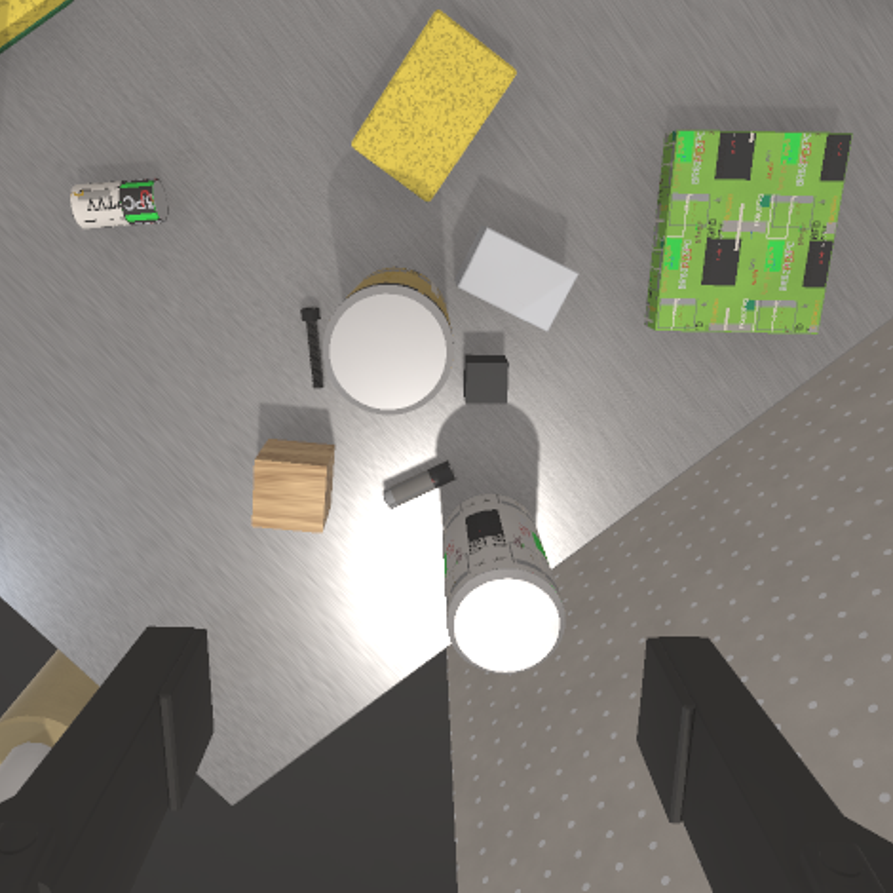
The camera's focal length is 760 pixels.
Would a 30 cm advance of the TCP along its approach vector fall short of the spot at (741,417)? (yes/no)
yes
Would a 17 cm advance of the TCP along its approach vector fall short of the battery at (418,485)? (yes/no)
yes
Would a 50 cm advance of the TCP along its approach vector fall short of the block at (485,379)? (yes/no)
no
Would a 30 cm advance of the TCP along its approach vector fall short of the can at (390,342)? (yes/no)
no
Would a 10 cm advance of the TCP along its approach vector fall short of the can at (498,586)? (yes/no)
yes
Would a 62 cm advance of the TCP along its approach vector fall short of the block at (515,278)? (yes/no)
no
